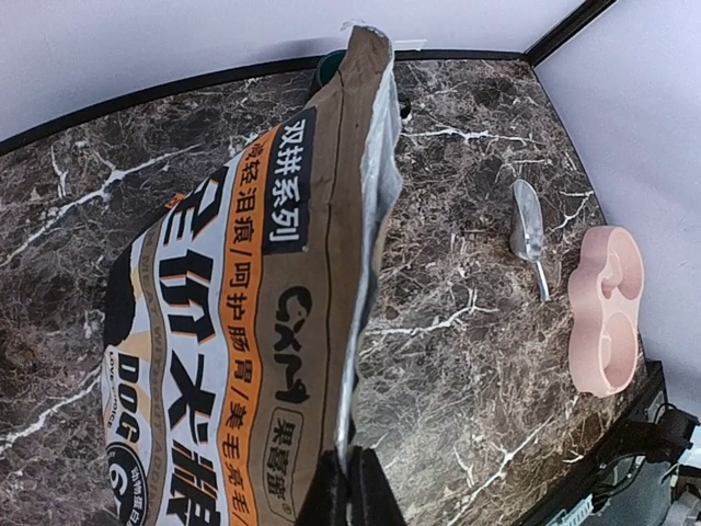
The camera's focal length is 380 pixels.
Input: Say the depth of the spot at pixel [408, 242].
1) 8.3 inches 2) 17.7 inches
Output: 2) 17.7 inches
Input: What's the depth of the spot at pixel [216, 82] in this frame?
1) 9.6 inches 2) 27.6 inches 3) 16.3 inches 4) 5.7 inches
Output: 3) 16.3 inches
Input: How far into the scene is the spot at pixel [342, 435], counting from the camera?
1) 1.9 inches 2) 1.1 inches 3) 0.6 inches 4) 3.3 inches
Output: 4) 3.3 inches
